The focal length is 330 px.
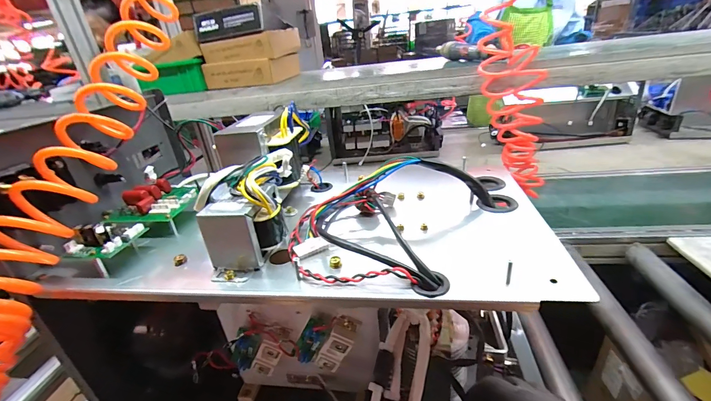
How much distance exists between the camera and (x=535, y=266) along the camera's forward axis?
0.266m

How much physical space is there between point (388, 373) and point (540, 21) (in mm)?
1617

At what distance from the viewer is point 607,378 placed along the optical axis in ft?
3.363

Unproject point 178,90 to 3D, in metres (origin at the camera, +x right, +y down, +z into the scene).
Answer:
(-0.400, -0.249, 0.746)

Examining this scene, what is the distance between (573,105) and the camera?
1.209 m

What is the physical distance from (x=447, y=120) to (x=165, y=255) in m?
1.681

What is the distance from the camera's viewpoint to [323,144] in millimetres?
1549

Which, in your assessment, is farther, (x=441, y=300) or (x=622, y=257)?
(x=622, y=257)

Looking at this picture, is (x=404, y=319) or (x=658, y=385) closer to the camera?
(x=404, y=319)

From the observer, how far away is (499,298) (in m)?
0.240

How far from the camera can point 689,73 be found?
0.607 m

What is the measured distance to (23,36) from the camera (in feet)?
4.439

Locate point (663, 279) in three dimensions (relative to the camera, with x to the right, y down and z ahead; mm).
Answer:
(618, 158, 662)

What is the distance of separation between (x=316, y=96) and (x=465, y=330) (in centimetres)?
54.6

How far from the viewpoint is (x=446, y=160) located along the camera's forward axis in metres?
1.335

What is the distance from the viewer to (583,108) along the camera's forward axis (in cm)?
120.8

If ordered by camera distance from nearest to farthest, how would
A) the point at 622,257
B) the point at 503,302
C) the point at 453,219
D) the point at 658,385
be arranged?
the point at 503,302
the point at 453,219
the point at 658,385
the point at 622,257

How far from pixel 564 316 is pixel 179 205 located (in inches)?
54.19

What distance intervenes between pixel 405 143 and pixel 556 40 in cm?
87.6

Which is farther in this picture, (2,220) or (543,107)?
(543,107)

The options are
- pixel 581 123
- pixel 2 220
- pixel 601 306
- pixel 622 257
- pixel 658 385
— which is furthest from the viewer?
pixel 581 123

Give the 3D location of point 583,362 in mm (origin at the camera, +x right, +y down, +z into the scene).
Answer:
(816, 579, 1181)

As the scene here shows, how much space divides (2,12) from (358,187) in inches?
56.64
